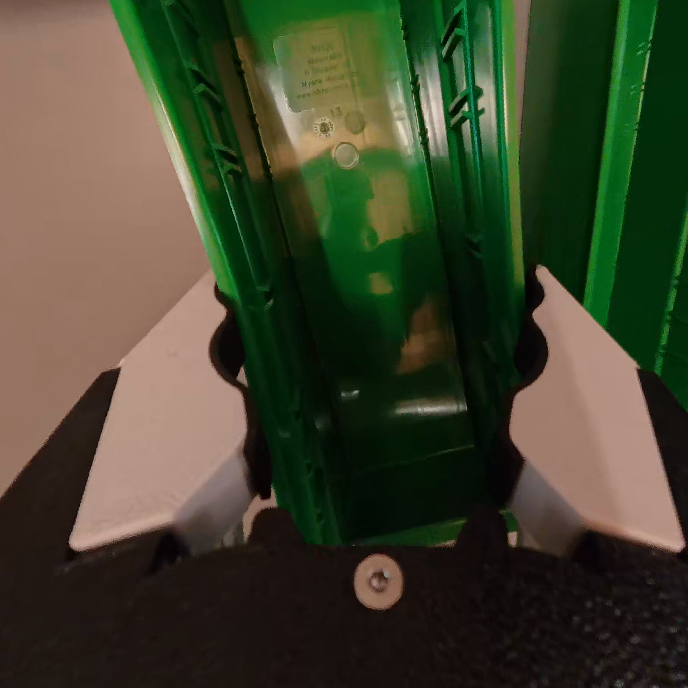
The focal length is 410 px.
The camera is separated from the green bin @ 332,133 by 6.6 inches.
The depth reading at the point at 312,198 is 7.0 inches.
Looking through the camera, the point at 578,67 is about 6.4 inches away.
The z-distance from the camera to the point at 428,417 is 8.3 inches.
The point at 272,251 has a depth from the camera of 6.2 inches.
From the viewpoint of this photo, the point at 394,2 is 6.0 inches away.
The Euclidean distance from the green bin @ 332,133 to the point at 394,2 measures 2.3 inches.
